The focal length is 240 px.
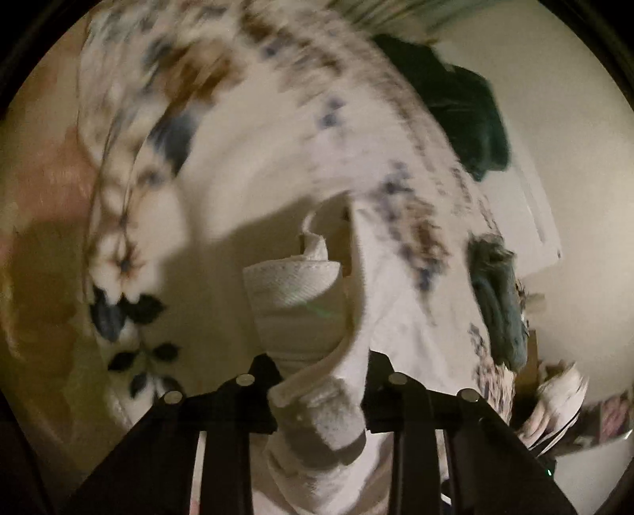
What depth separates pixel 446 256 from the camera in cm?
47.3

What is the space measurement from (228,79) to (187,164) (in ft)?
0.538

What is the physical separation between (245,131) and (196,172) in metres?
0.085

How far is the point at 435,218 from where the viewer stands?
495mm

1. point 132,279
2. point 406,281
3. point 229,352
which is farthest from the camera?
point 406,281

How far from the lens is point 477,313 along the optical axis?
1.610 feet

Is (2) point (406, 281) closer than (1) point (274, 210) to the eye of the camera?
No

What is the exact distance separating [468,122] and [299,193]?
1.229 metres

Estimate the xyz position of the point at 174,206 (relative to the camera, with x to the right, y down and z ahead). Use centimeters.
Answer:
(-11.0, -4.7, 15.8)

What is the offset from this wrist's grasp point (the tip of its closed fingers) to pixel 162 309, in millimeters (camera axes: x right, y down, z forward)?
(-103, -7, 5)

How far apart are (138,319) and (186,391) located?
0.057 m

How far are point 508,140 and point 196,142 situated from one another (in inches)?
70.49

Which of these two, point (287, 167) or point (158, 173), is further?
point (287, 167)

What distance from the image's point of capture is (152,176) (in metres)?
0.149

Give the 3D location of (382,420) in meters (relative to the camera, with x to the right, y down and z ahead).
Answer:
(0.021, 0.051, 0.067)

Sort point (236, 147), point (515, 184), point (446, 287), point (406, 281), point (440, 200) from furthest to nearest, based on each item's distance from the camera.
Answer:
1. point (515, 184)
2. point (440, 200)
3. point (446, 287)
4. point (406, 281)
5. point (236, 147)

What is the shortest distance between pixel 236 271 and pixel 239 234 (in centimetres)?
3.2

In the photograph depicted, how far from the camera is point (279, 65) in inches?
12.15

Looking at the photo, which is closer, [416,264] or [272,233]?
[272,233]

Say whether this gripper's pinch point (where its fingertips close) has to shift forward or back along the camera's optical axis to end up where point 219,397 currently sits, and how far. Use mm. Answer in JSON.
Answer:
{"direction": "back", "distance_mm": 62}

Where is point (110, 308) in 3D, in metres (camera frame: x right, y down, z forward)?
(-0.133, 0.025, 0.112)

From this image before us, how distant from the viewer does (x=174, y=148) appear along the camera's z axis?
0.543 ft

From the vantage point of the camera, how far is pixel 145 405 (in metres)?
0.108

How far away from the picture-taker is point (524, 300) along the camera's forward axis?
1.515 m

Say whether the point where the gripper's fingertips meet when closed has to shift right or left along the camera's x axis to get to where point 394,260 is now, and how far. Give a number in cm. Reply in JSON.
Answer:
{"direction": "right", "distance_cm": 10.6}

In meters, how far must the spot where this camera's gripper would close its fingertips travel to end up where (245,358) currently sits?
0.070

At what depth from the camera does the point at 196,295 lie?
0.154 meters
